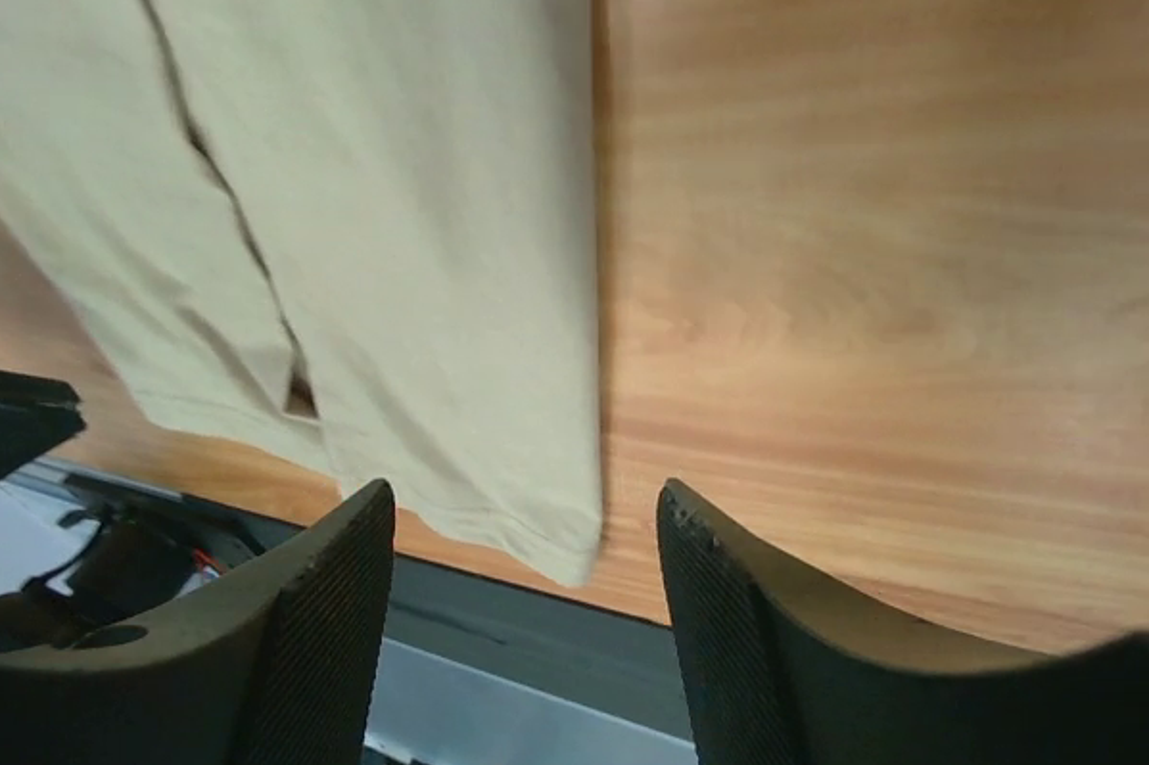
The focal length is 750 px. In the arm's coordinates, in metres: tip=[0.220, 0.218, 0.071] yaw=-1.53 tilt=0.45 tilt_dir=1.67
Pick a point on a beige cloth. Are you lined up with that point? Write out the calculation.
Beige cloth: pixel (384, 92)
Spot straight below the gripper: (627, 313)
Error right in the picture ≈ -0.060 m
Error up in the picture ≈ 0.043 m
Picture right, in the arm's axes = (cos(yaw), sin(yaw)) = (cos(-1.53), sin(-1.53)) = (0.041, -0.999)
Picture up, in the arm's axes = (-sin(yaw), cos(yaw)) = (0.999, 0.041)
Move = error right * picture right + error up * picture up = -0.060 * (0.041, -0.999) + 0.043 * (0.999, 0.041) = (0.040, 0.062) m
Target = tip + move = (0.220, 0.218) + (0.040, 0.062) = (0.260, 0.280) m
Distance to move = sqrt(0.040^2 + 0.062^2) = 0.074 m
Lined up (within 0.02 m)? 0.074 >= 0.02, so no
